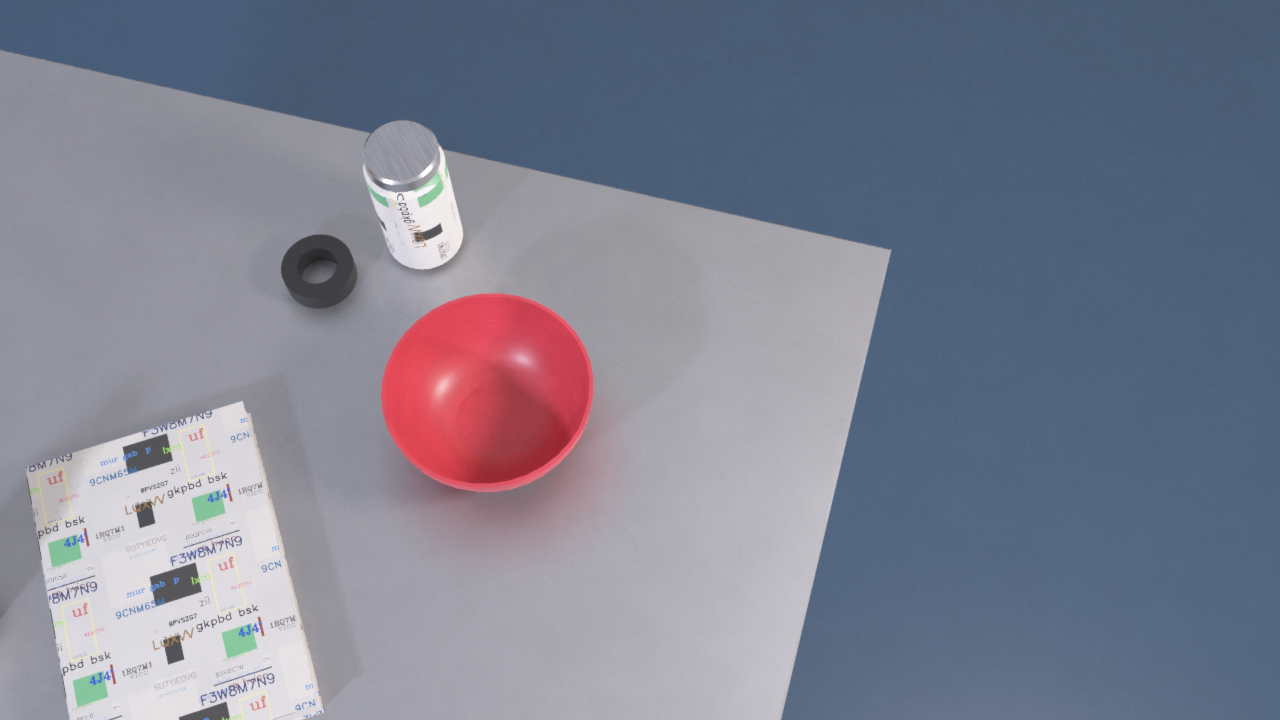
Q1. need distance the jar at (412, 194) to the book at (171, 577)
A rough figure will do.
A1. 0.3 m

Q2. Is the jar at (412, 194) less than 0.59 m out from the lens? Write 1 for yes and 0 for no.
A2. 0

Q3. camera to the bowl at (487, 392) distance pls
A rough figure will do.
A3. 1.2 m

Q4. distance from camera to the book at (171, 577)? A rough figure will do.
A4. 1.1 m

Q5. the depth at point (534, 351)? A rough figure will do.
A5. 1.2 m

Q6. Depth of point (306, 299) from the viewer? A rough figure will do.
A6. 1.3 m

Q7. Which sits in front relative to the camera, point (1177, 663) or point (185, 126)?
A7. Point (185, 126)

